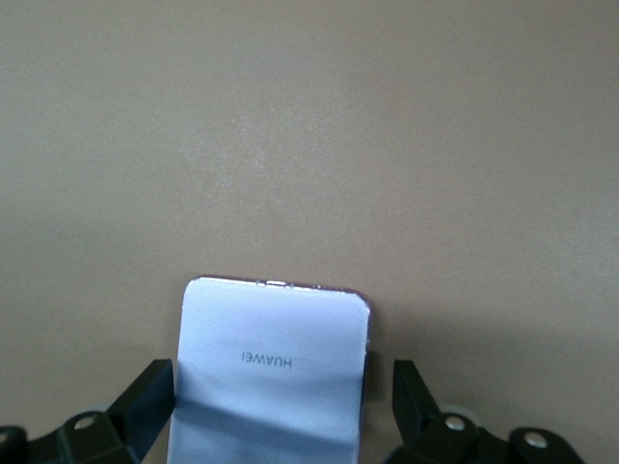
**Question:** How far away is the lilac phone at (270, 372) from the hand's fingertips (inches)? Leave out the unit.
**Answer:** 0.8

